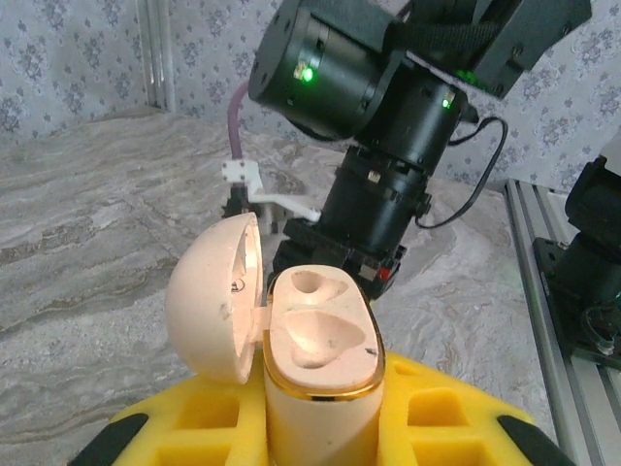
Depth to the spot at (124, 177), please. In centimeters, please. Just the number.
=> 50.6
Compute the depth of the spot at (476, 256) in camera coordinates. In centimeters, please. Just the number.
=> 47.2
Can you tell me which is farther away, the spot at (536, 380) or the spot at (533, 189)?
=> spot at (533, 189)
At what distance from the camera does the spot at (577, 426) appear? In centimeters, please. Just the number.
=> 29.3
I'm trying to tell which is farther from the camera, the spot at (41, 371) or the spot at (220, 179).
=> spot at (220, 179)
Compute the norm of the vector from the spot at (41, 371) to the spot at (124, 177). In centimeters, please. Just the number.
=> 30.0
